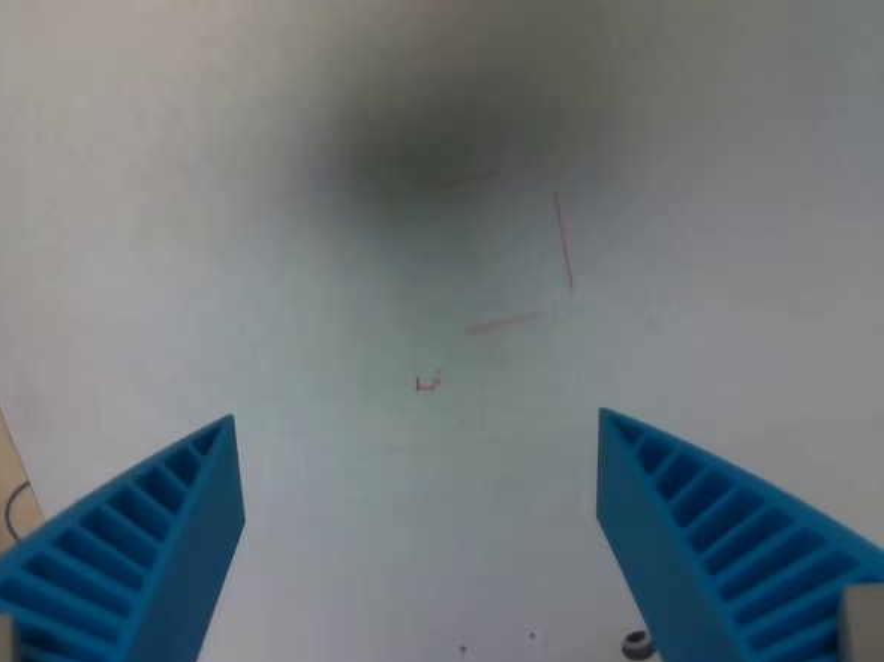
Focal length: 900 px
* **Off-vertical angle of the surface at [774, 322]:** 90 deg
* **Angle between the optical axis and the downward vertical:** 15 deg
